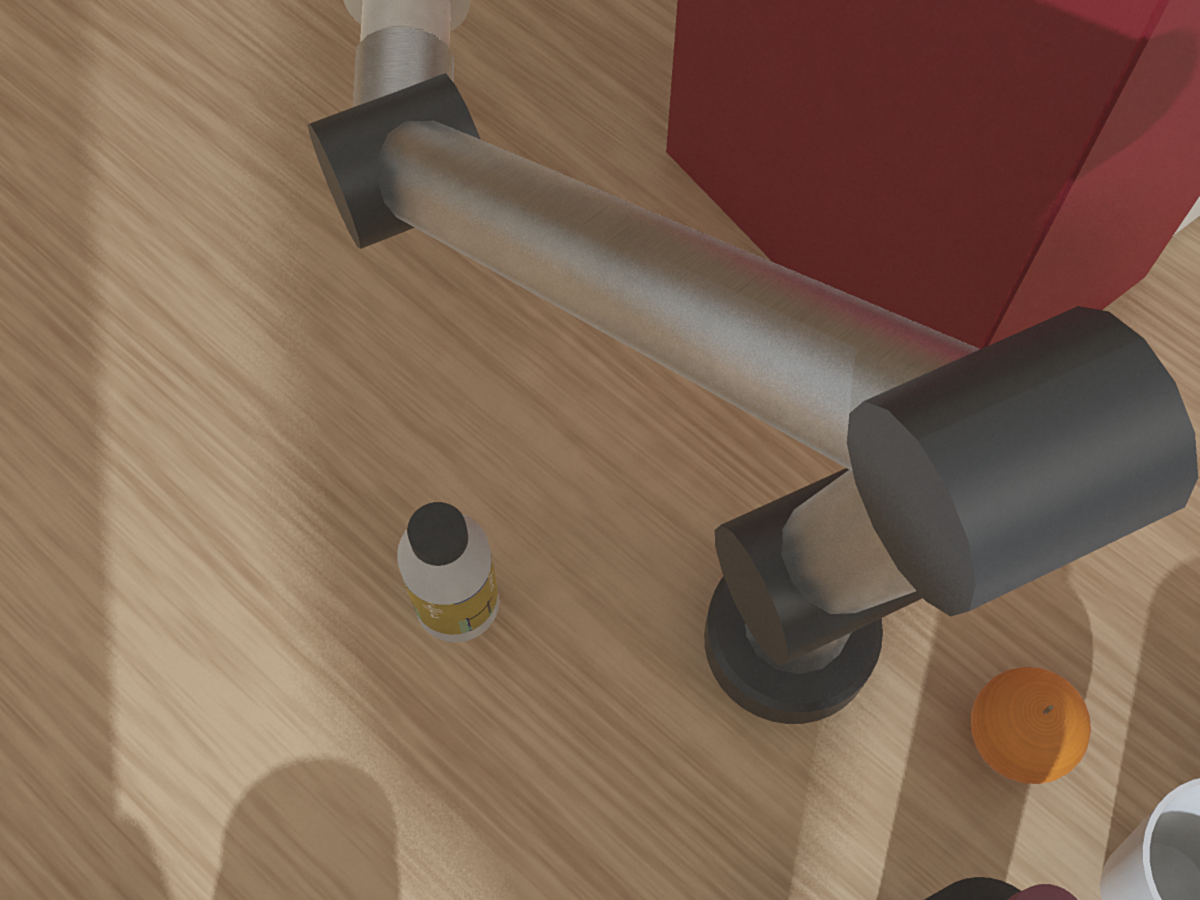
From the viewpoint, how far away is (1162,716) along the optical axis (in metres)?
0.80

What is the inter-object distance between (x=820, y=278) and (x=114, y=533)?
452 millimetres

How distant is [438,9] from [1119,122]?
1.298 ft

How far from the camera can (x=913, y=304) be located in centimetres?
80.4

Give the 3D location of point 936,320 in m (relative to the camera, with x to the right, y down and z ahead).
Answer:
(0.188, -0.072, 0.793)

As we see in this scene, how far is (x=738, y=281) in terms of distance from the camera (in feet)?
1.76

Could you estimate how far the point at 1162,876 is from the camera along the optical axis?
0.76 m

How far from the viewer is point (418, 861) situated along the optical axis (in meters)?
0.77

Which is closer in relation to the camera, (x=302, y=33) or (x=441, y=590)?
(x=441, y=590)

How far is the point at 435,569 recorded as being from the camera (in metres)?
0.73

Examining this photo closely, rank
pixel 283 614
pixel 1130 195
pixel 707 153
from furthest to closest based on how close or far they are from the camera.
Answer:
pixel 707 153, pixel 283 614, pixel 1130 195

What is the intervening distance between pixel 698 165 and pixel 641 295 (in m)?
0.38

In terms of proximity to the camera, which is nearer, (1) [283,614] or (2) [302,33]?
(1) [283,614]

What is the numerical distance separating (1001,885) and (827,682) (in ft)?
0.57

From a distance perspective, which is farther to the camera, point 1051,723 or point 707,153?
point 707,153

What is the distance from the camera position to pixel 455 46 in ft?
3.25

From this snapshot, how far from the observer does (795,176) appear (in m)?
0.83

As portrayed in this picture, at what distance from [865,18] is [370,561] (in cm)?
40.8

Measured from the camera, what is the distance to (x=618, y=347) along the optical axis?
0.89 meters

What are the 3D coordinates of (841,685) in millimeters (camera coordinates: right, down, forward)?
(131, 127, 770)

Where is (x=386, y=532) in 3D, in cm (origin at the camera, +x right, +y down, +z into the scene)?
(-12.6, 4.9, 84.3)

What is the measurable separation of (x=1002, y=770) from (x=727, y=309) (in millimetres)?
357

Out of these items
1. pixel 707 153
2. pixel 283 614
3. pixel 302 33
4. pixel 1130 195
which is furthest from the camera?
pixel 302 33
